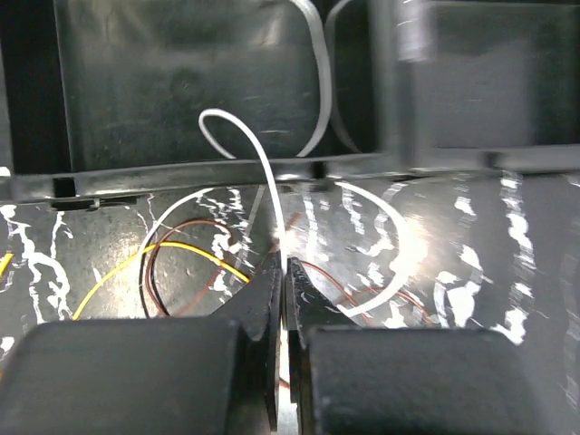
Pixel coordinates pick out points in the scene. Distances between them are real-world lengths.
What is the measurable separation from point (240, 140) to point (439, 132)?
0.398ft

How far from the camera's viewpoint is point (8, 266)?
189 millimetres

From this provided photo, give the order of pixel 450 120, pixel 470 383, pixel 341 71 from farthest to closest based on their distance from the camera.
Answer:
pixel 450 120 → pixel 341 71 → pixel 470 383

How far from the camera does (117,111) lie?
19.1cm

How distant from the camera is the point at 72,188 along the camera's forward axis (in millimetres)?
121

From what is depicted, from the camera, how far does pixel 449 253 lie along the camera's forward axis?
22.4cm

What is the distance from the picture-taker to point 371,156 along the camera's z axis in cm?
13.2

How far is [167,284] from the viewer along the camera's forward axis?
0.201 m

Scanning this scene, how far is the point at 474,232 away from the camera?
0.226 metres

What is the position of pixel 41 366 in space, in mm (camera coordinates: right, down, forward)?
(-22, 13, 31)

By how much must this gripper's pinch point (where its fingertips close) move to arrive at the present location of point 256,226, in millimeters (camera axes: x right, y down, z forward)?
(-19, -16, 57)

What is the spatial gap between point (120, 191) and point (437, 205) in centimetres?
18.1

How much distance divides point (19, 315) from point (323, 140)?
0.195 meters

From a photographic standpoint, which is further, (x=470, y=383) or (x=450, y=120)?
(x=450, y=120)

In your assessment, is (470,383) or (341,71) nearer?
(470,383)

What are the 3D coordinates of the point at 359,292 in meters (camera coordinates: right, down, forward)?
(0.042, 0.044, 0.217)

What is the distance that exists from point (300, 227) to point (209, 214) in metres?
0.053

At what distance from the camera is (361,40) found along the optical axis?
15.0 cm

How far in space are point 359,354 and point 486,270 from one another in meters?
0.221

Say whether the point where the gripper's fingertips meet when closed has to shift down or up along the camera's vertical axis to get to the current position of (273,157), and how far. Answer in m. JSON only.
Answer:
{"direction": "up", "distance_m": 0.056}

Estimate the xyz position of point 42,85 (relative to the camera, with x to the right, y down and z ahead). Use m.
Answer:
(-0.121, -0.066, 0.169)

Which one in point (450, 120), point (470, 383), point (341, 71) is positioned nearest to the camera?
point (470, 383)

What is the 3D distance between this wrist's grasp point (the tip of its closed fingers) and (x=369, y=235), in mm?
84

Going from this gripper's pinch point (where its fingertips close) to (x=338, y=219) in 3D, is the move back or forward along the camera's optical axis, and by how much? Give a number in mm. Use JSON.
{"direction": "forward", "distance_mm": 64}

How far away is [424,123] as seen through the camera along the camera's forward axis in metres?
0.134

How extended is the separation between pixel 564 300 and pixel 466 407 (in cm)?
27.1
